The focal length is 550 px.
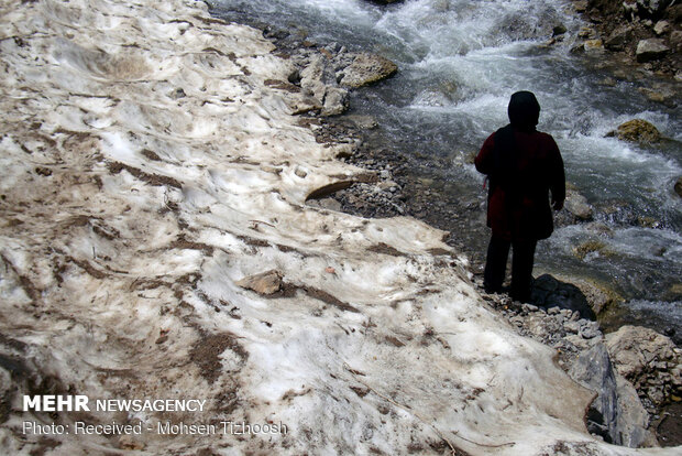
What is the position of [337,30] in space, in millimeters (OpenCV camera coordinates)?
(-94, -4814, 13320)

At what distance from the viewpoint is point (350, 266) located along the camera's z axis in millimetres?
5492

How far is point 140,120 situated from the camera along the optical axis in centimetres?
736

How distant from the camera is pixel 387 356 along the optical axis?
14.1 ft

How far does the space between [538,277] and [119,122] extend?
558 centimetres

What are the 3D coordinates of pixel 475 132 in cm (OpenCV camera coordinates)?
(241, -170, 976)

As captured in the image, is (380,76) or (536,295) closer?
(536,295)

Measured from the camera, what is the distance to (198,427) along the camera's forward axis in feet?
10.2

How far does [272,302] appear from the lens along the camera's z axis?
14.8 ft

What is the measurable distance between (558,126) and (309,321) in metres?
7.73

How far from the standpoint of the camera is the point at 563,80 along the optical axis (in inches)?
463

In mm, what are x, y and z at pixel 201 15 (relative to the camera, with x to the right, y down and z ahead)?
(-3008, -4578, 11812)

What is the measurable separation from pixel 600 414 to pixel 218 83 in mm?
7441

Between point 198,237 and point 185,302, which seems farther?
point 198,237

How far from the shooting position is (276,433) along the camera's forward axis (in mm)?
3082

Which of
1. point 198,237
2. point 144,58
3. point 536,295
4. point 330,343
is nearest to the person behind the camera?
point 330,343

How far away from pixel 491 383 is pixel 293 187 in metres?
3.70

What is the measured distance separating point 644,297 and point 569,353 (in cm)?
182

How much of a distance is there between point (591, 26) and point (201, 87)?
10557 millimetres

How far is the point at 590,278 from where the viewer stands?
673 centimetres

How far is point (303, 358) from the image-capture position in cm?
375

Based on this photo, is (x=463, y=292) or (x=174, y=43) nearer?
(x=463, y=292)

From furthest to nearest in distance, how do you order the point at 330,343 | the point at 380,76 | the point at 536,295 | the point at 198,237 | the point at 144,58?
the point at 380,76 > the point at 144,58 > the point at 536,295 > the point at 198,237 > the point at 330,343
